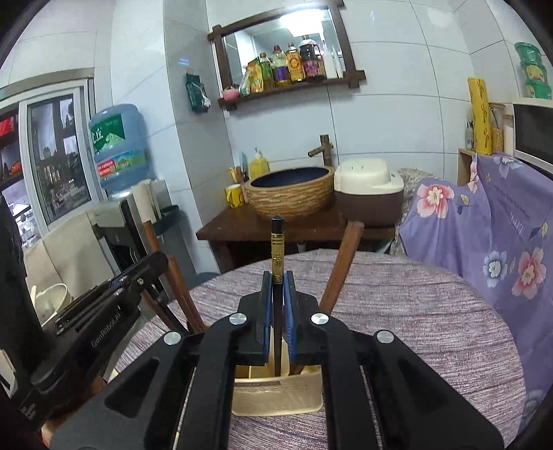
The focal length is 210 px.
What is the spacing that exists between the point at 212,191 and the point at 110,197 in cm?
53.6

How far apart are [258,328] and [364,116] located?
3.515ft

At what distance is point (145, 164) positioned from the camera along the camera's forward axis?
2.710 ft

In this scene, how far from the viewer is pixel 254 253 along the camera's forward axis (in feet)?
3.53

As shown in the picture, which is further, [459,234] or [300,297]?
[459,234]

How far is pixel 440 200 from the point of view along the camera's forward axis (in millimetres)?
514

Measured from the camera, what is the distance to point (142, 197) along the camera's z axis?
2.293ft

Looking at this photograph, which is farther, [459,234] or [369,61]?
[369,61]

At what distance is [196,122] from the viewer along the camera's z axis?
87.5 centimetres

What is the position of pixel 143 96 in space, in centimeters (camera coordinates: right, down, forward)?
(-63.4, -60.4, 72.7)

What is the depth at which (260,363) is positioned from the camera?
2.59 inches

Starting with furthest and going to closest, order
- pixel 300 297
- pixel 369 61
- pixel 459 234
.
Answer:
pixel 369 61 → pixel 459 234 → pixel 300 297

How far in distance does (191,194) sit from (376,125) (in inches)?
36.79

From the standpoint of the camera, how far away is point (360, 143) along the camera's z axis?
37.22 inches

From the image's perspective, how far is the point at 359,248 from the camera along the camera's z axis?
2.256 ft

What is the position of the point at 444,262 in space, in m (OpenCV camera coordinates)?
(0.535, 0.125, 0.514)

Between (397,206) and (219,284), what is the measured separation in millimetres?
568
